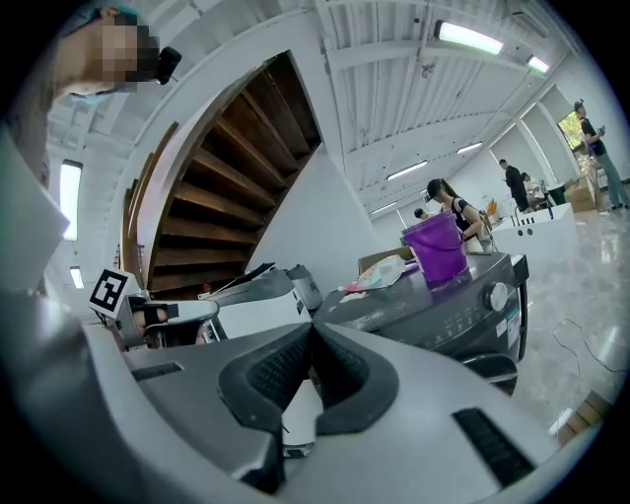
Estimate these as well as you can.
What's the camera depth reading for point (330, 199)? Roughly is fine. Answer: about 6 ft
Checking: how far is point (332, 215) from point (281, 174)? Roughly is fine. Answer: about 3 ft
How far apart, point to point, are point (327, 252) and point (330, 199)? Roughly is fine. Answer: about 2 ft
